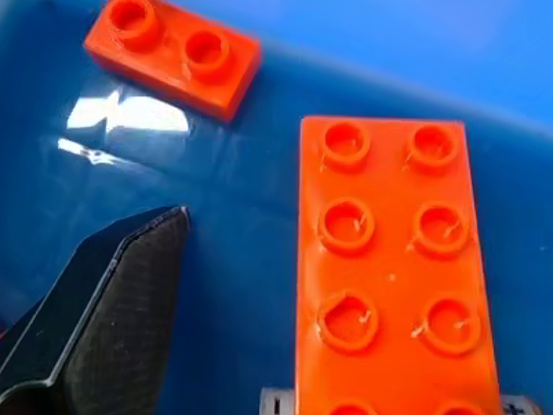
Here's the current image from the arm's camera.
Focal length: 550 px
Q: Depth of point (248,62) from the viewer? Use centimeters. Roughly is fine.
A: 11 centimetres.
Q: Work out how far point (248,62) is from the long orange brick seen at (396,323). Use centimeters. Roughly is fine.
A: My estimate is 6 centimetres.
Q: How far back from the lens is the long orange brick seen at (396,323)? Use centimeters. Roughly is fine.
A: The camera is 8 centimetres from the long orange brick seen at (396,323).
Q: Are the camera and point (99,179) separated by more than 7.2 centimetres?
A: yes
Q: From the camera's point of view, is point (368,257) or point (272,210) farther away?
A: My answer is point (272,210).
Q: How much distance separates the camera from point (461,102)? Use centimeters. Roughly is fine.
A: The camera is 11 centimetres from point (461,102).
